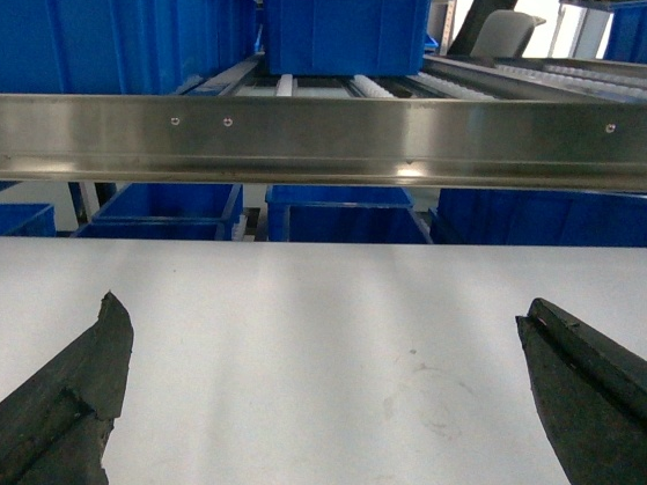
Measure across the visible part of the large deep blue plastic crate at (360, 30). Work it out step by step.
Real span ~ 31.6 cm
Edge pixels: (265, 29), (424, 31)
Apparent span = sqrt((424 - 265)**2 + (31 - 29)**2) = 159 px
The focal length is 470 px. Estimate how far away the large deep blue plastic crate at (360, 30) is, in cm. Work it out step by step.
Distance from the camera = focal length * real span / apparent span = 470 * 31.6 / 159 = 93.4 cm
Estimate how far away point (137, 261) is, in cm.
56.5
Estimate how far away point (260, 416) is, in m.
0.379
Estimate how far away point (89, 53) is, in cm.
50.3
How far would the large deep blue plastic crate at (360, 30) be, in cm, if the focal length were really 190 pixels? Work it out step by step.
Distance from the camera = focal length * real span / apparent span = 190 * 31.6 / 159 = 37.8 cm
